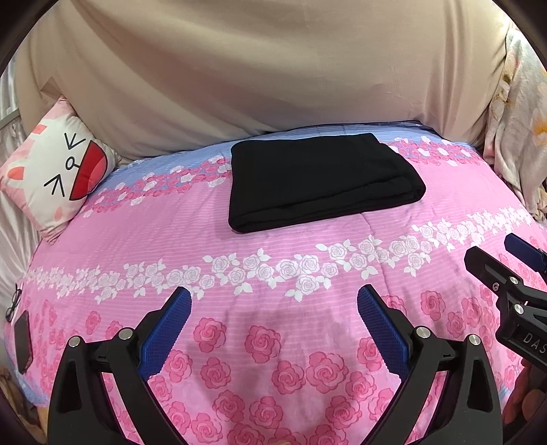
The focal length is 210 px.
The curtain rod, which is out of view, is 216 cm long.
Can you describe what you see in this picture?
A folded black garment or cloth lies on a bed with a pink floral cover, with a patterned cushion at the left, draped beige fabric behind, and black gripper parts along the lower and right edges.
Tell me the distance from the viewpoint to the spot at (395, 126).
18.9 inches, roughly.
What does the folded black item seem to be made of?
It seems to be made of soft fabric.
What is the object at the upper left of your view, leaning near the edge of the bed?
A cushion
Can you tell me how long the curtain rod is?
216 cm
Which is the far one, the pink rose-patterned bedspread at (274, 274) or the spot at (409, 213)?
It would be the spot at (409, 213).
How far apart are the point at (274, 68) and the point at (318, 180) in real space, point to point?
It's about 9.9 inches.
